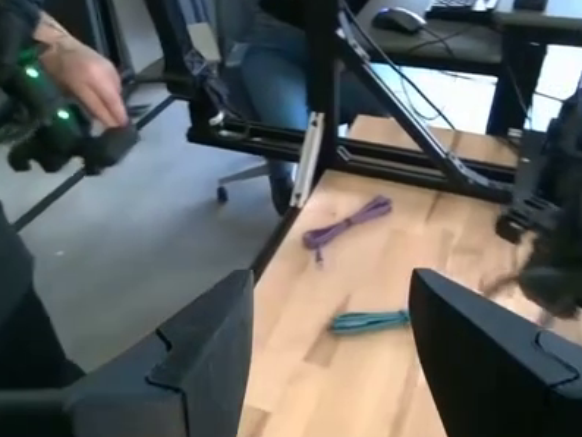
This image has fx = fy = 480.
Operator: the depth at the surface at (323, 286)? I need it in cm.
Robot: 63.2
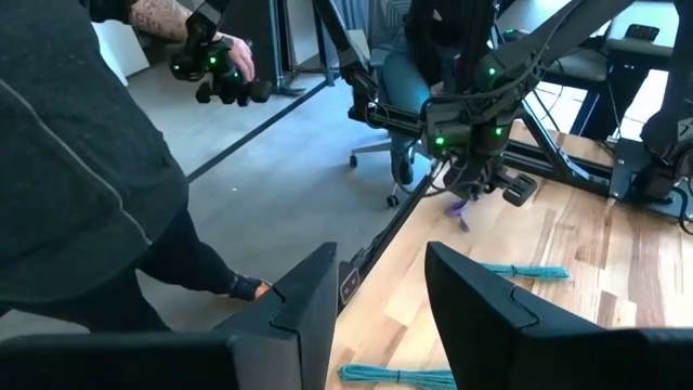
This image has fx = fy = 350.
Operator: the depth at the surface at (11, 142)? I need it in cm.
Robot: 42.9
